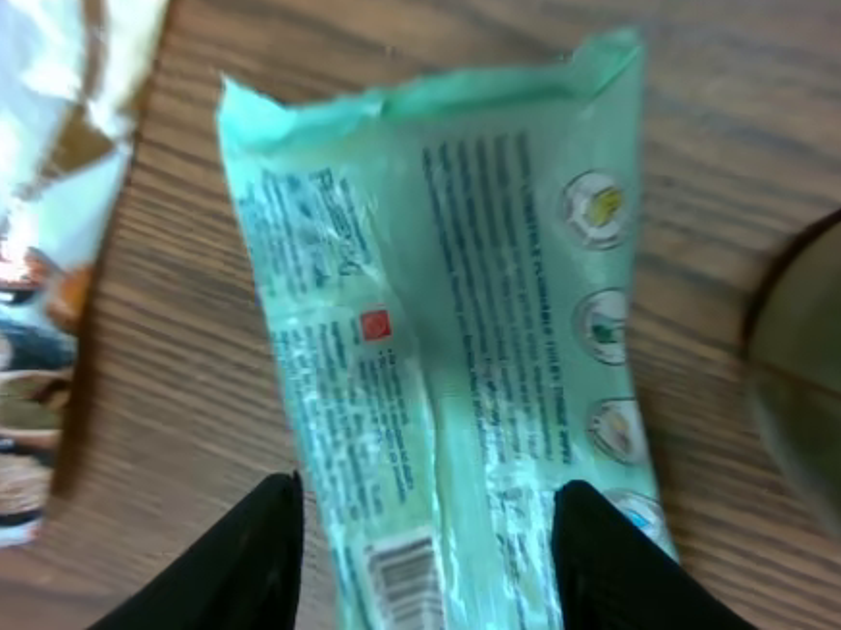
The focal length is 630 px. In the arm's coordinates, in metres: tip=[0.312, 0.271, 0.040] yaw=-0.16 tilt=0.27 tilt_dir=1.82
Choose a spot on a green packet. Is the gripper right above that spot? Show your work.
Green packet: pixel (460, 322)
Going straight down, the gripper lands at: (448, 443)
Offset right in the image ≈ 0.002 m
Offset up in the image ≈ 0.025 m
Image right, in the arm's axes = (cos(yaw), sin(yaw)) = (cos(-0.16), sin(-0.16)) = (0.987, -0.159)
Image up, in the arm's axes = (-sin(yaw), cos(yaw)) = (0.159, 0.987)
Move = offset right × image right + offset up × image up = 0.002 × (0.987, -0.159) + 0.025 × (0.159, 0.987) = (0.006, 0.024) m
New position = tip + move = (0.312, 0.271) + (0.006, 0.024) = (0.318, 0.295) m
Distance to move = √(0.006² + 0.024²) = 0.025 m
Lined up (within 0.02 m)? 0.025 ≥ 0.02, so no
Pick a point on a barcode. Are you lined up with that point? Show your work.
Barcode: pixel (407, 573)
Going straight down, the gripper lands at: (448, 443)
Offset right in the image ≈ -0.009 m
Offset up in the image ≈ -0.029 m
Image right, in the arm's axes = (cos(yaw), sin(yaw)) = (cos(-0.16), sin(-0.16)) = (0.987, -0.159)
Image up, in the arm's axes = (-sin(yaw), cos(yaw)) = (0.159, 0.987)
Move = offset right × image right + offset up × image up = -0.009 × (0.987, -0.159) + (-0.029) × (0.159, 0.987) = (-0.013, -0.027) m
New position = tip + move = (0.312, 0.271) + (-0.013, -0.027) = (0.299, 0.244) m
Distance to move = √((-0.013)² + (-0.027)²) = 0.030 m
Lined up (within 0.02 m)? 0.030 ≥ 0.02, so no
